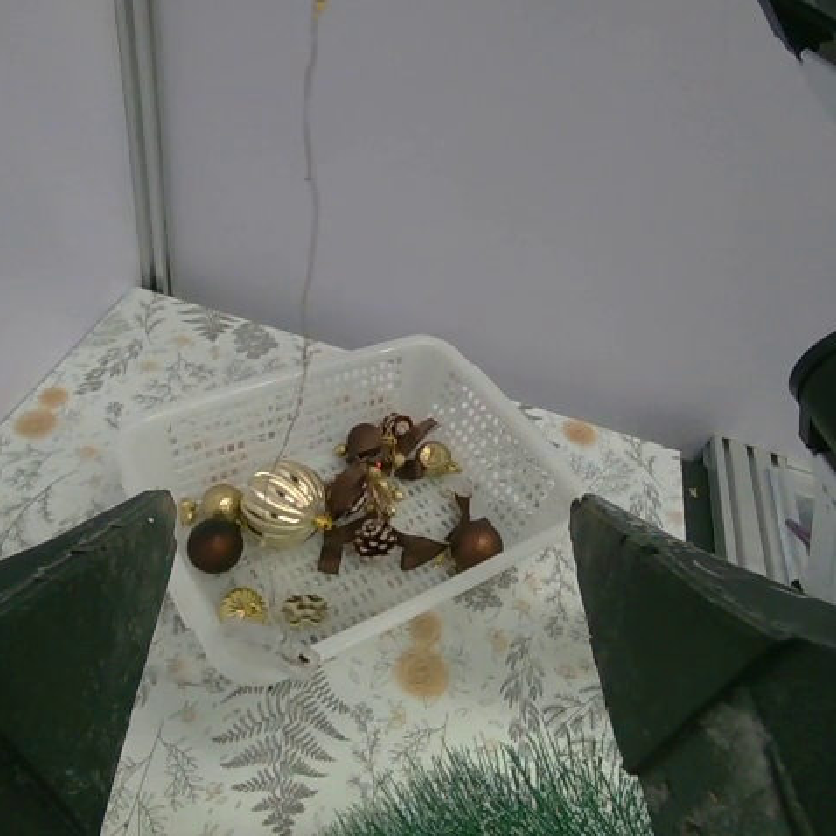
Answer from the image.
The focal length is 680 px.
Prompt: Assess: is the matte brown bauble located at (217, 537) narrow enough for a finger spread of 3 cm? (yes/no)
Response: No

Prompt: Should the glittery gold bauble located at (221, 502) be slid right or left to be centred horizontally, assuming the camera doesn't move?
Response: right

